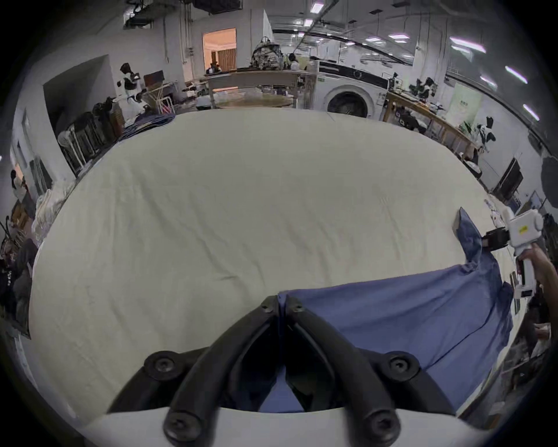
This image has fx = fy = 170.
| farthest of the surface at (217, 255) and the surface at (280, 221) | surface at (280, 221) |
| the surface at (271, 96)/the surface at (203, 163) farther from lens | surface at (271, 96) |
| camera depth of the surface at (149, 236) (centimetres) | 20.5 |
| the surface at (303, 292) distance to camera (centimetres) | 18.0 |
| measured depth of the surface at (177, 147) (centimetres) | 37.5 |
